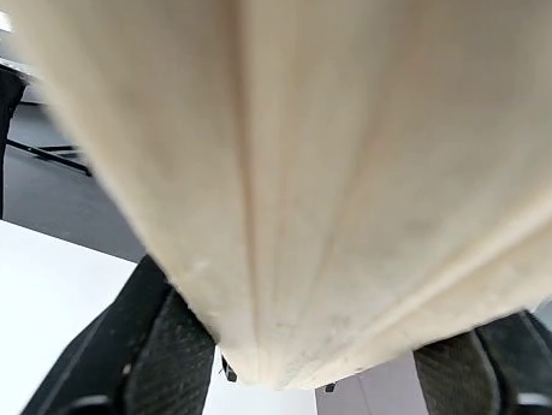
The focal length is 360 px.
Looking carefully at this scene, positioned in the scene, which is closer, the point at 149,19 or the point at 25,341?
the point at 149,19

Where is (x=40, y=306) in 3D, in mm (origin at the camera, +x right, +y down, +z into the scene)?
(-297, 125, 486)

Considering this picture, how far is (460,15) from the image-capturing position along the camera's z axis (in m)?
0.045

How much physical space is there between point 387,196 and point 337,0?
0.026 m

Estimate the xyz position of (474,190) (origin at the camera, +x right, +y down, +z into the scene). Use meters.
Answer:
(0.023, -0.002, 0.041)

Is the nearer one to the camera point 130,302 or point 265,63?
point 265,63

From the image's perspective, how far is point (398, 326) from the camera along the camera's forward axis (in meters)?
0.061

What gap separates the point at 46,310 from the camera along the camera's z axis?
48.0 centimetres

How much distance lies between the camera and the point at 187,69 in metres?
0.047

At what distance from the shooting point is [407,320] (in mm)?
59

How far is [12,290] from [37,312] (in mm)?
54

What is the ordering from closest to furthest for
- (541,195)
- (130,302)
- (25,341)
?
(541,195) → (130,302) → (25,341)

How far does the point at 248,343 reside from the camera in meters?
0.072

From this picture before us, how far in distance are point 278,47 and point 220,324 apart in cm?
5.0

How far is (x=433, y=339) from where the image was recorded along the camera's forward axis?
0.214 feet

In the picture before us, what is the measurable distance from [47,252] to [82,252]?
1.99 inches

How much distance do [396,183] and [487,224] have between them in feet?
0.039

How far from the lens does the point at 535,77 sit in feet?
0.142

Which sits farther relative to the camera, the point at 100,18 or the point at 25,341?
the point at 25,341

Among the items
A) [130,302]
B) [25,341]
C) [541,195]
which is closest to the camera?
[541,195]

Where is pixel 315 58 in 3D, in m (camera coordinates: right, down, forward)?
(0.005, -0.018, 0.043)

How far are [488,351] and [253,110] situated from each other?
5.1 centimetres

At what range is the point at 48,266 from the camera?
0.573 m
